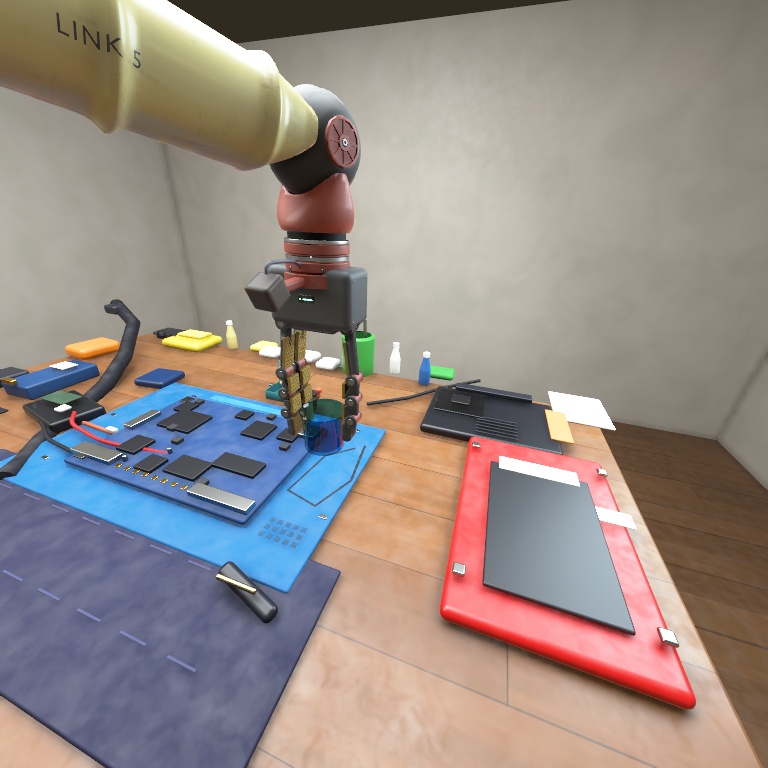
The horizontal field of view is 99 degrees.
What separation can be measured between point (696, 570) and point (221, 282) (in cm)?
401.5

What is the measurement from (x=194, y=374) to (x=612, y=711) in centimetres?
144.4

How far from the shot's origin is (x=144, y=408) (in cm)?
103.3

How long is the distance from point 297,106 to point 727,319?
3006 mm

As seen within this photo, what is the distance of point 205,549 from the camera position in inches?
23.70

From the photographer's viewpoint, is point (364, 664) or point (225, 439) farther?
point (225, 439)

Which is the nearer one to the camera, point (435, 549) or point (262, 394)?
point (435, 549)

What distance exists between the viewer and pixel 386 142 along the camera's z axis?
2.371m

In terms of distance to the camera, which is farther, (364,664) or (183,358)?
(183,358)

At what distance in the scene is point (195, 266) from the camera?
10.971 feet

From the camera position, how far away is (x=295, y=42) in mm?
2307

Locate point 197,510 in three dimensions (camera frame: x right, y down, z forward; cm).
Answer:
(-38.7, 26.2, 68.1)

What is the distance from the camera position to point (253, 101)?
0.214 m

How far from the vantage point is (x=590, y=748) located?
399 mm

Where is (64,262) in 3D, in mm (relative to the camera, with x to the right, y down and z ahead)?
(-2357, -896, 2423)

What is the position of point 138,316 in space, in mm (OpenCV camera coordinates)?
(-2243, -617, 3001)

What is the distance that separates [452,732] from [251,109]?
0.662 meters

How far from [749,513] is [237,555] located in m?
2.591

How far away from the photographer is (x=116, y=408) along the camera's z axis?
1.050 metres

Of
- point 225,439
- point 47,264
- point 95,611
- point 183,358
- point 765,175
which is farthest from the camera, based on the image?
point 47,264

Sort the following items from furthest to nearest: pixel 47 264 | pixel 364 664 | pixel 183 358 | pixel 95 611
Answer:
pixel 47 264, pixel 183 358, pixel 95 611, pixel 364 664

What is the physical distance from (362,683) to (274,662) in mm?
125

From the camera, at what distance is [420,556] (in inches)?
24.50
